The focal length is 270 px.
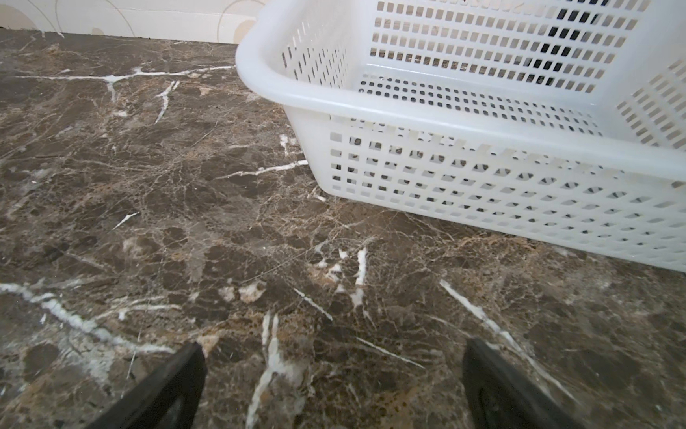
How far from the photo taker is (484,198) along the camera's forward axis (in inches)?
6.49

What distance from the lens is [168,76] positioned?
286 millimetres

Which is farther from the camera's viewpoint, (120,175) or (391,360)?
(120,175)

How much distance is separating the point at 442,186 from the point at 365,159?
5.0 centimetres

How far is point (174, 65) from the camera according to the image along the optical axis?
0.981ft

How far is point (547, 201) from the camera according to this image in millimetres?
155

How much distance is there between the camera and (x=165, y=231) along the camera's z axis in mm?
184

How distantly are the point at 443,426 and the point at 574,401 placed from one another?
7.5cm

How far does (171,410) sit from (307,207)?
0.141 m

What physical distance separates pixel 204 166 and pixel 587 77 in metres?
0.401

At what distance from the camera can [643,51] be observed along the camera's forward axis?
26.5 cm

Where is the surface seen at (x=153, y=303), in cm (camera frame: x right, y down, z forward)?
(-11.6, 5.0, 15.8)

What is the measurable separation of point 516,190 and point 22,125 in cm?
40.2

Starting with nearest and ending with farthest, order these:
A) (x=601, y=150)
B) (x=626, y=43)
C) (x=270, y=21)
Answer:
(x=601, y=150), (x=270, y=21), (x=626, y=43)

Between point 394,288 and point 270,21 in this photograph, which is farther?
point 394,288

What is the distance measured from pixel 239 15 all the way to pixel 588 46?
1.358ft

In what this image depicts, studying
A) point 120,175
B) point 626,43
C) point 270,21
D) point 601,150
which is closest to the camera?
point 601,150

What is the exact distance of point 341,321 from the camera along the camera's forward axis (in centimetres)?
16.2

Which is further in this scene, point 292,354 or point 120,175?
point 120,175

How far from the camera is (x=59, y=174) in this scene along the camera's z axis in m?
0.202

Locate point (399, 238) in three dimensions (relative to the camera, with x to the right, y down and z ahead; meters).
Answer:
(0.041, 0.016, 0.197)

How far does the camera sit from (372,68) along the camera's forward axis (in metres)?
0.308

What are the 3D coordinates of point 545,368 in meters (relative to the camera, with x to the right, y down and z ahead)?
(0.115, 0.082, 0.159)
